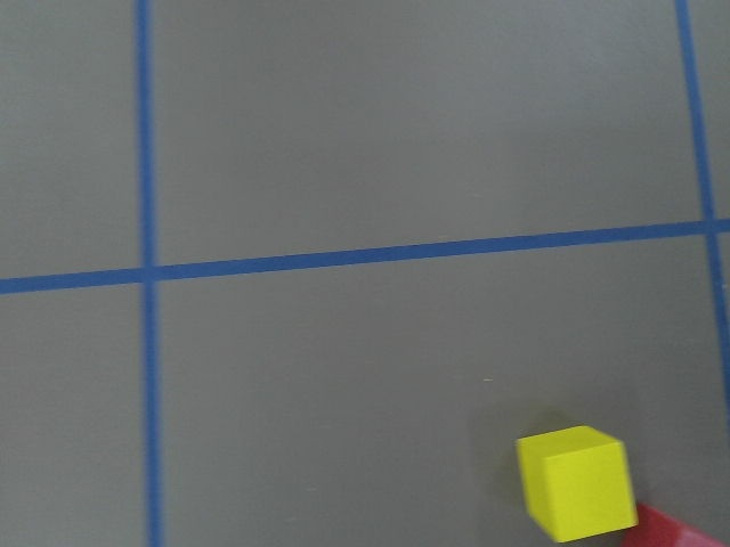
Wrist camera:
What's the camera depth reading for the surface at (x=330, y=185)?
37.2 cm

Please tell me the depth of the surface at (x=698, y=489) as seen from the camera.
37.0 cm

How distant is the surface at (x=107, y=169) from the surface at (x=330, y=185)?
15.3 cm

